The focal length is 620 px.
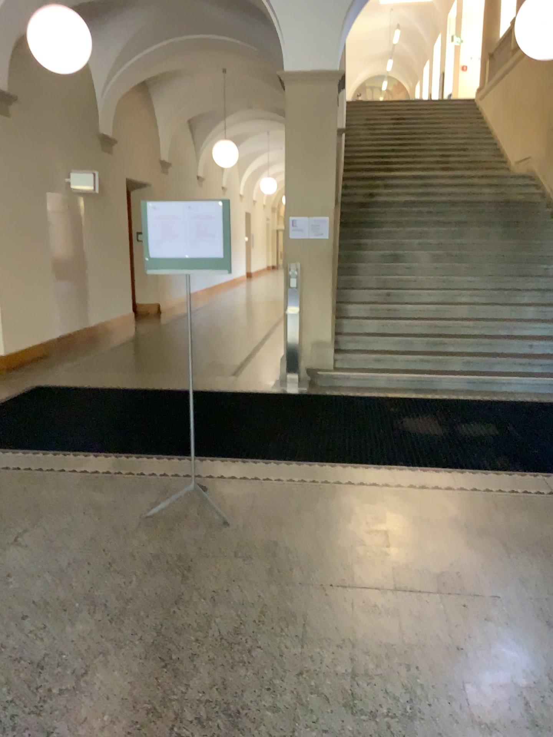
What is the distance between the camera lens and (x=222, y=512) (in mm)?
3609

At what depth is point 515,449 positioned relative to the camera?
459 centimetres

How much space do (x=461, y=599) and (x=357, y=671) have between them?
685 mm

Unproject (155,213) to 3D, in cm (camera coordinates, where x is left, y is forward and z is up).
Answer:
(65, 335, 80)

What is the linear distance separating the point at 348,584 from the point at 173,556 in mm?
895

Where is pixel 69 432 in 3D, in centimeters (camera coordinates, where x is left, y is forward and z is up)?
(162, 485, -56)

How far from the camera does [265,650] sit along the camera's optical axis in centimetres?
241

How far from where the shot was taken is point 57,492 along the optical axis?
3.88 meters

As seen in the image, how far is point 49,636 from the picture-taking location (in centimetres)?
248

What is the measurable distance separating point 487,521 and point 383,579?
902mm

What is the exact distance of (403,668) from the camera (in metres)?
2.32

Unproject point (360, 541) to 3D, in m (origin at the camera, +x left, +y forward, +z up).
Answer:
(-0.45, 3.28, -0.96)

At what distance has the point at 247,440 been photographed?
4.73 metres

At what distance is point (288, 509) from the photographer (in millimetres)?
3658

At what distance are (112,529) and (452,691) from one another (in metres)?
1.95

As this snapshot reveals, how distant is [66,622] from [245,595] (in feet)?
2.50

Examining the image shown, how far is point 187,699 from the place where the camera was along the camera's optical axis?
2.16m
